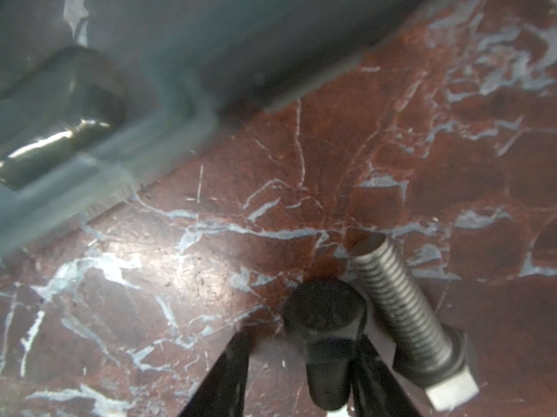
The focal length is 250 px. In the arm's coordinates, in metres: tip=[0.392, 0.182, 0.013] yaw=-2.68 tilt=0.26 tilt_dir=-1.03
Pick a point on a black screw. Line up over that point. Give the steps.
Black screw: pixel (325, 316)
Spot straight below the gripper: (293, 338)
Error right in the image ≈ 0.010 m
Error up in the image ≈ 0.020 m
Image right, in the arm's axes = (cos(yaw), sin(yaw)) = (cos(-2.68), sin(-2.68)) = (-0.895, -0.445)
Image up, in the arm's axes = (-sin(yaw), cos(yaw)) = (0.445, -0.895)
Move = error right × image right + error up × image up = 0.010 × (-0.895, -0.445) + 0.020 × (0.445, -0.895) = (0.000, -0.022) m
Target = tip + move = (0.392, 0.182) + (0.000, -0.022) = (0.392, 0.160) m
Length of the move = √(0.000² + (-0.022)²) = 0.022 m
Lined up before moving (within 0.02 m)? 0.022 ≥ 0.02, so no
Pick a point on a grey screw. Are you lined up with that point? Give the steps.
Grey screw: pixel (404, 324)
Spot straight below the gripper: (293, 338)
Error right in the image ≈ 0.036 m
Error up in the image ≈ 0.017 m
Image right, in the arm's axes = (cos(yaw), sin(yaw)) = (cos(-2.68), sin(-2.68)) = (-0.895, -0.445)
Image up, in the arm's axes = (-sin(yaw), cos(yaw)) = (0.445, -0.895)
Move = error right × image right + error up × image up = 0.036 × (-0.895, -0.445) + 0.017 × (0.445, -0.895) = (-0.025, -0.031) m
Target = tip + move = (0.392, 0.182) + (-0.025, -0.031) = (0.367, 0.151) m
Length of the move = √((-0.025)² + (-0.031)²) = 0.040 m
Lined up (within 0.02 m)? 0.040 ≥ 0.02, so no
